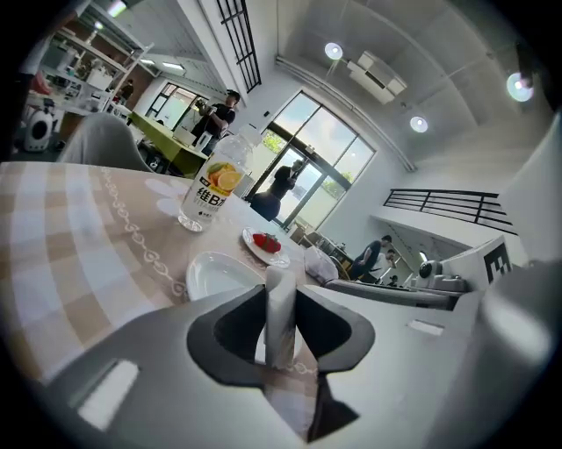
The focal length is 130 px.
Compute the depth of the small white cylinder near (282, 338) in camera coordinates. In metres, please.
Estimated at 0.075 metres.
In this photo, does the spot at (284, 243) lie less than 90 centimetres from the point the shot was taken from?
yes
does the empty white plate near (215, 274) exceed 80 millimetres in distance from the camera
yes
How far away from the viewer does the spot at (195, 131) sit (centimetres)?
That's 160.4 centimetres.
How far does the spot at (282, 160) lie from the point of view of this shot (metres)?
Looks like 4.033 metres.
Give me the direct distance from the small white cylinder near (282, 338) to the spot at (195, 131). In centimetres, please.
The distance is about 251.1 centimetres.
